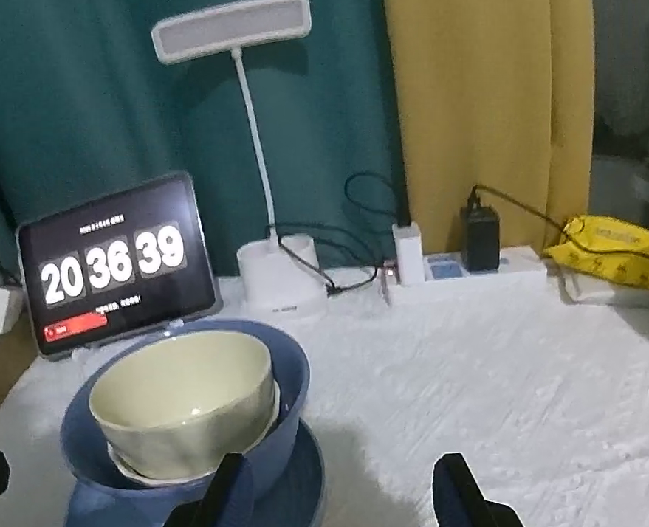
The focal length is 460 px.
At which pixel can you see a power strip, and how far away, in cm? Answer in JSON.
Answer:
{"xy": [467, 268], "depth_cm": 49.6}

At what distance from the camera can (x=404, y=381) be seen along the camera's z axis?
387 mm

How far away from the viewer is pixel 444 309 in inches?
18.74

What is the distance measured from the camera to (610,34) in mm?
620

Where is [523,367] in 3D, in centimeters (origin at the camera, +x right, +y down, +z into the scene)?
(17.8, 8.9, 37.2)

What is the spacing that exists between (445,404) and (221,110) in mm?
405

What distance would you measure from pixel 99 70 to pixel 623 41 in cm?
83.3

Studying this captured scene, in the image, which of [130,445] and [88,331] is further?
[88,331]

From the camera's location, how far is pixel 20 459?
1.194 feet

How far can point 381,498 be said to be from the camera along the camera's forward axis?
0.282 meters

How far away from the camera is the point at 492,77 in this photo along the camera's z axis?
0.428 metres

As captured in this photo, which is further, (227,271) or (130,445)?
(227,271)

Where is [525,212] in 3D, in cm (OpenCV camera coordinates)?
(23.6, -6.7, 50.5)

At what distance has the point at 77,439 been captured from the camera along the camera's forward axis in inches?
9.51

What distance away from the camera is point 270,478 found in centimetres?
23.8

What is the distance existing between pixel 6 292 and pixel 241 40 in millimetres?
385

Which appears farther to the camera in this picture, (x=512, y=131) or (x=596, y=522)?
(x=512, y=131)

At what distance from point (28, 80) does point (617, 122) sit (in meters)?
0.935
